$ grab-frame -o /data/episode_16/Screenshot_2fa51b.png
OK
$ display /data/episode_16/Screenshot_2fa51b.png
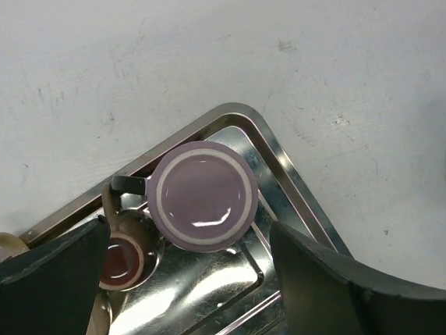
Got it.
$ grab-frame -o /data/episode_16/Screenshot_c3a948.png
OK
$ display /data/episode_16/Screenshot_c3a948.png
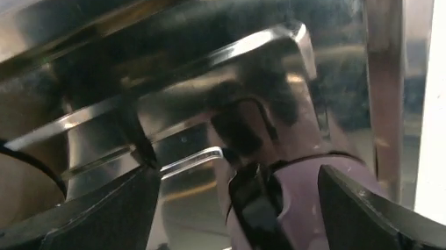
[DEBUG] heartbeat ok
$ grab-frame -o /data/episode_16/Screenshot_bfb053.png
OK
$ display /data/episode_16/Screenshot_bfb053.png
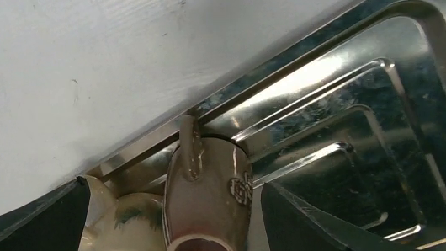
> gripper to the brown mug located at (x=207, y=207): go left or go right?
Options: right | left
right
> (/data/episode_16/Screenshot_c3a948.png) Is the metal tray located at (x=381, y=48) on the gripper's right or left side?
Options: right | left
right
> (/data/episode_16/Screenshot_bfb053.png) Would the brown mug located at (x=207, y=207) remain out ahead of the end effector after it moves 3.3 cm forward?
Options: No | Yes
No
